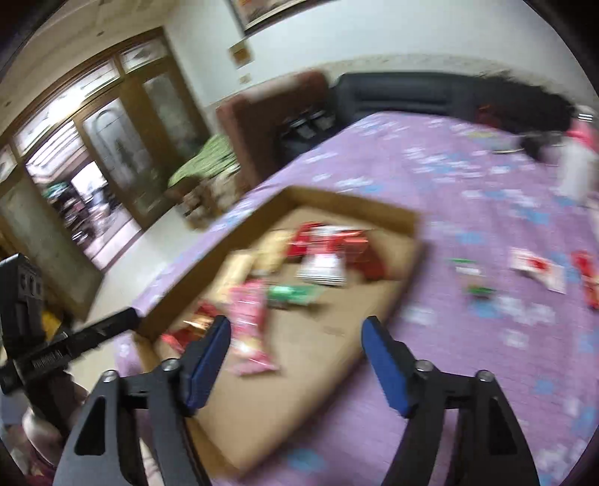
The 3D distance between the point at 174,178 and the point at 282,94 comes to 1.56 m.
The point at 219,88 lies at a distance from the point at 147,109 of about 0.99 m.
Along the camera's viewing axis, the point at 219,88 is 2.19 m out.
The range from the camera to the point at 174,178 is 2.14 m.
